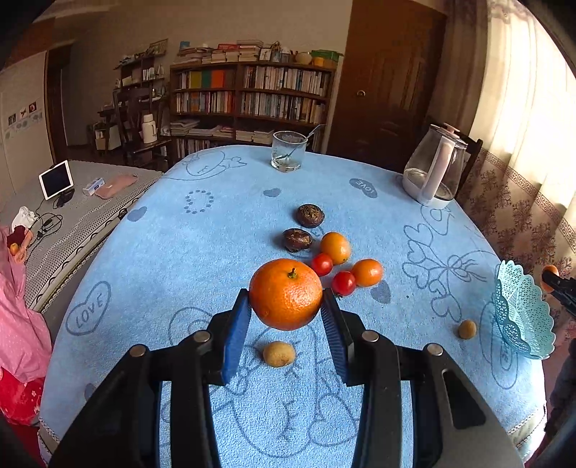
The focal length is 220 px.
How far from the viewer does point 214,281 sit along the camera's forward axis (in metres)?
0.24

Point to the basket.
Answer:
(522, 317)

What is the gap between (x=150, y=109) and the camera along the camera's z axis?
149.3 cm

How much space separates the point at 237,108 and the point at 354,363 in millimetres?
2121

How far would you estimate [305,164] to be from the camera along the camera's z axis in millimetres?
501

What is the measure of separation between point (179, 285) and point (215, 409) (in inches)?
5.48

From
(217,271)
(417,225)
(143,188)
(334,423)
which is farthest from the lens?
(143,188)

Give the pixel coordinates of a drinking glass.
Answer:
[288, 150]

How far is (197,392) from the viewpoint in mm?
47

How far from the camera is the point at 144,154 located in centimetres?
156.4

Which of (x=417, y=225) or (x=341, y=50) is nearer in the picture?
(x=417, y=225)

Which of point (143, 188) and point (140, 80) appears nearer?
point (143, 188)

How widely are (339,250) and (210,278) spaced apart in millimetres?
159

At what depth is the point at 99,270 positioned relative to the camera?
0.671ft

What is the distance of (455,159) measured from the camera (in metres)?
0.39

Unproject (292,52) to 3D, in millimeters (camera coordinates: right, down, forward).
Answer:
(53, -1521, 1357)

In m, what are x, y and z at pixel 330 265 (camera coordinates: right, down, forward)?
(0.053, 0.033, 0.261)

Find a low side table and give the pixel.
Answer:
[72,202]

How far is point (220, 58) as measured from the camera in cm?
141.2

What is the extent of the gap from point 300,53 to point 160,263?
1866mm
